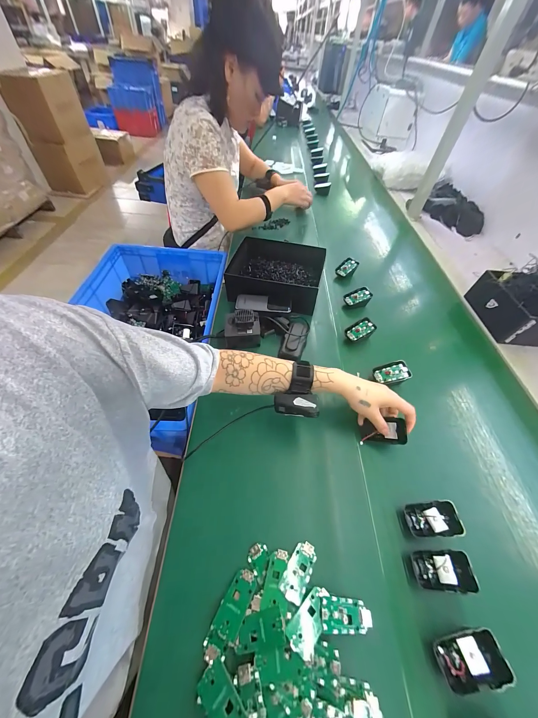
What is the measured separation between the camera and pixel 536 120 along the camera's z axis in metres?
0.853

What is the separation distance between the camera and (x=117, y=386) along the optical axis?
24.6cm

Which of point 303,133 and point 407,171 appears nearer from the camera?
point 407,171

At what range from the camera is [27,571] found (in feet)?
0.502

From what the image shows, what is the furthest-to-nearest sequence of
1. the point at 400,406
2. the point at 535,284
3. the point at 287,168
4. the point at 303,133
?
the point at 303,133 > the point at 287,168 > the point at 535,284 > the point at 400,406

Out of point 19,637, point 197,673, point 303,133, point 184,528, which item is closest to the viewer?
point 19,637

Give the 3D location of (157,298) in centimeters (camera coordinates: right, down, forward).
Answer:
(-36.9, -20.1, 82.0)

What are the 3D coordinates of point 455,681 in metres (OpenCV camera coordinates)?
(0.207, 0.357, 0.273)

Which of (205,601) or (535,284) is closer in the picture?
(205,601)

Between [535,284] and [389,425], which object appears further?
[535,284]

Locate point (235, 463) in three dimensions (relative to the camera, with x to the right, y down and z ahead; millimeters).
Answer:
(-57, 175, 414)

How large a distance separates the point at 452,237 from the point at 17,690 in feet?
4.753

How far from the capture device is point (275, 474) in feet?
1.340

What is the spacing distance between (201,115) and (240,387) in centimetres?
79.3

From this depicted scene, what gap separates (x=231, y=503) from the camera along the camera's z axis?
15.04 inches

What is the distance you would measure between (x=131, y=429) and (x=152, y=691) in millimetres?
287

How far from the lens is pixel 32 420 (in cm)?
17.2

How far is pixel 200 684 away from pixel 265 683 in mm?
72

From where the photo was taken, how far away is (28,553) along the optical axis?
15.4 cm

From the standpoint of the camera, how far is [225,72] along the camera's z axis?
2.334ft

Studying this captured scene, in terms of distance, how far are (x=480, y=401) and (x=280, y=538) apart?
1.635 feet

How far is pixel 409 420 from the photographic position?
0.419 meters

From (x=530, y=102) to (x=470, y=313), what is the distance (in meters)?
0.812
